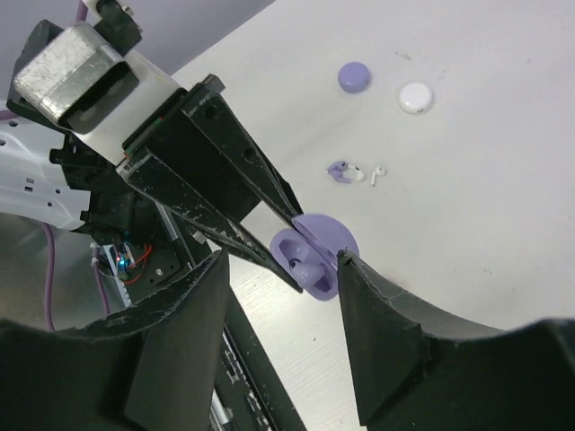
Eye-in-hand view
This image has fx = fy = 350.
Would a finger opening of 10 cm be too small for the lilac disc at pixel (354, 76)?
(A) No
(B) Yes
(A)
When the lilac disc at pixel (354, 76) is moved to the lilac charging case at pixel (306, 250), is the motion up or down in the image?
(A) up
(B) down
(B)
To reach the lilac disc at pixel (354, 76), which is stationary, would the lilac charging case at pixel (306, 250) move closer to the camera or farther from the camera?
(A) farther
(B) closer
(A)
